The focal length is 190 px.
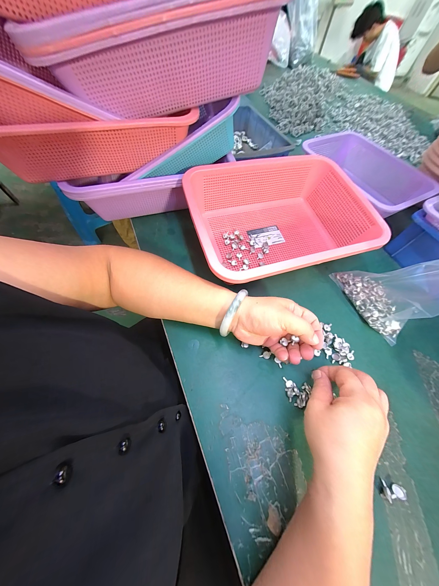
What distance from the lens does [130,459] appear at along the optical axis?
16.1cm

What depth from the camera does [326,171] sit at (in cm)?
36.6

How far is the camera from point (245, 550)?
0.612 feet

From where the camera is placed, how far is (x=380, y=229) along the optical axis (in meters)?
0.303

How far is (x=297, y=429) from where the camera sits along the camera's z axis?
0.778 feet

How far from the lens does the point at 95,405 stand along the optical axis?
160 millimetres

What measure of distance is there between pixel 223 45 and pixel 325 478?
46.4 centimetres

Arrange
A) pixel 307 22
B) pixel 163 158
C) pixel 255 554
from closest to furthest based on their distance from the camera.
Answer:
1. pixel 255 554
2. pixel 163 158
3. pixel 307 22

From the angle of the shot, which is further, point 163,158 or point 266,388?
point 163,158

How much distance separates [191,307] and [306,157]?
0.363 m

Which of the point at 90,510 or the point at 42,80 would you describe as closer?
the point at 90,510

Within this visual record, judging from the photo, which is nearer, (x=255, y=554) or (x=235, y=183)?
(x=255, y=554)

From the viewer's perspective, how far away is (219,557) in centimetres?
30.4

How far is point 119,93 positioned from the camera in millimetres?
224

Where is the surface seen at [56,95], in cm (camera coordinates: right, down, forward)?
(-17.7, -21.5, 20.2)

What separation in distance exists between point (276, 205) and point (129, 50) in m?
0.311

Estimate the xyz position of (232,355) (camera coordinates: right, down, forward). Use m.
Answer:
(0.019, 0.091, 0.273)

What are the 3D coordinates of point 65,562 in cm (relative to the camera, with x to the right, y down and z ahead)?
(-9.3, 16.2, 11.2)

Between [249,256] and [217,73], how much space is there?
0.252 metres

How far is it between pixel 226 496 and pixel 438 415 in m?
0.300

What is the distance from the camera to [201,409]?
0.781 feet

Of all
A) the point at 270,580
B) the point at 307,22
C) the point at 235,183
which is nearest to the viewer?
the point at 270,580

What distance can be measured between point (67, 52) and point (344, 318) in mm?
466
